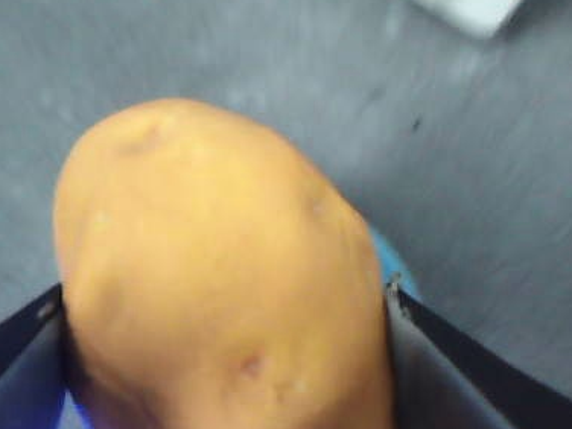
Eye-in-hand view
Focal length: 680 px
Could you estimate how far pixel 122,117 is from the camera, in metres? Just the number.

0.13

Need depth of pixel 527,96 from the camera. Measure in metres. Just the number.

0.34

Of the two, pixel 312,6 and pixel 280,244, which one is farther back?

pixel 312,6

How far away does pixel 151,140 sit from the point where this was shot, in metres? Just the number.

0.12

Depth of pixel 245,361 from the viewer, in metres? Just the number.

0.10

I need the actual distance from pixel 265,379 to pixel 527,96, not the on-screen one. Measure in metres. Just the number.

0.27

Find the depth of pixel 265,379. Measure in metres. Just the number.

0.10

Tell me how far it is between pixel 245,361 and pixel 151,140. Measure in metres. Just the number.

0.04

